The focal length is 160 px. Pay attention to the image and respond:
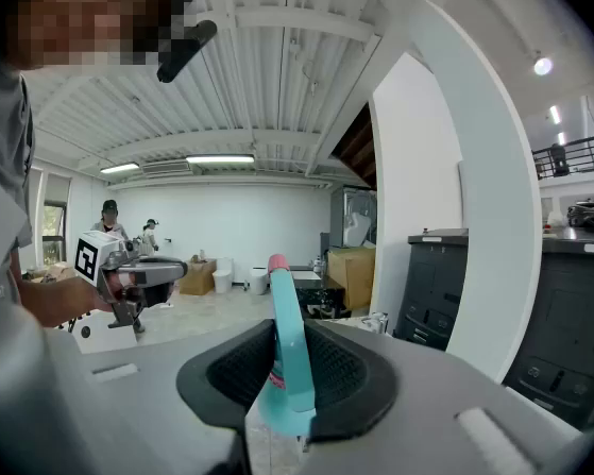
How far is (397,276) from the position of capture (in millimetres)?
1174

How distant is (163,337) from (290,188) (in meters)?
3.736

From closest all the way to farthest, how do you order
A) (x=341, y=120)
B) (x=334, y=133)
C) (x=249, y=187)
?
(x=341, y=120) → (x=334, y=133) → (x=249, y=187)

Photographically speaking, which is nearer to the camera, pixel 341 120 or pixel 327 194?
pixel 341 120

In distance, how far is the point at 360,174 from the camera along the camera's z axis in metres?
2.649

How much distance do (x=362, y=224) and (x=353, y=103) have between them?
143.9 cm

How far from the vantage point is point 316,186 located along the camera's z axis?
3.873m

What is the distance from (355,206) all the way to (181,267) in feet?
7.010

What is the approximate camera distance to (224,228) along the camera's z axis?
3.581 metres

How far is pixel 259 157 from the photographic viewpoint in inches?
109.65

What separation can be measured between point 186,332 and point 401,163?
9.766 feet

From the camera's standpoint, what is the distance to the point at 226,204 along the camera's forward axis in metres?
3.593

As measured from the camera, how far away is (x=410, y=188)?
1183 millimetres

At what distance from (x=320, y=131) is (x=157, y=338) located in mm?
3609

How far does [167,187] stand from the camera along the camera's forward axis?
332.8cm

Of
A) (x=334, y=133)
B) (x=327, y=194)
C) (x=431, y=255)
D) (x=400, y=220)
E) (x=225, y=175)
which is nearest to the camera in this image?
(x=431, y=255)

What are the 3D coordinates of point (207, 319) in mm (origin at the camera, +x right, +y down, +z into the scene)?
(-1309, 1211, 2010)

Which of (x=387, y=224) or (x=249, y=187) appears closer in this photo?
(x=387, y=224)

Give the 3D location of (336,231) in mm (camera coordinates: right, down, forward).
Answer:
(563, -91, 2254)

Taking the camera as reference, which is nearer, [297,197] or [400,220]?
[400,220]

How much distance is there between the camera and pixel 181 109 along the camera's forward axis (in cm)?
150.7

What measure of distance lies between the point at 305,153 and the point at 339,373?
329.6 cm

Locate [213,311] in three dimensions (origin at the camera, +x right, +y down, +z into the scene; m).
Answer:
(-1.348, 1.204, 2.252)
